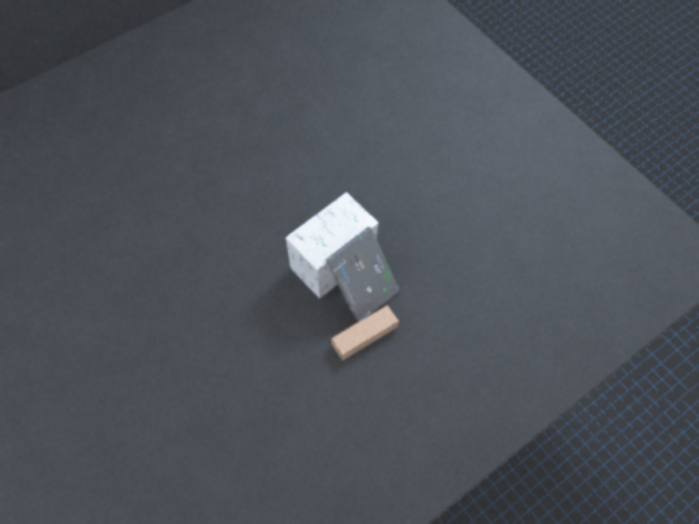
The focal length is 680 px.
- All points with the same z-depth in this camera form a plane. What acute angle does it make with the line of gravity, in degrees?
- roughly 63 degrees
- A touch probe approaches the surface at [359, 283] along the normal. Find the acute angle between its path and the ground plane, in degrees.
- roughly 34 degrees
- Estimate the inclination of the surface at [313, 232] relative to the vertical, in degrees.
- roughly 90 degrees
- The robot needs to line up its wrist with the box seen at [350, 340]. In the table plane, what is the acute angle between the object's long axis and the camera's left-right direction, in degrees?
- roughly 33 degrees
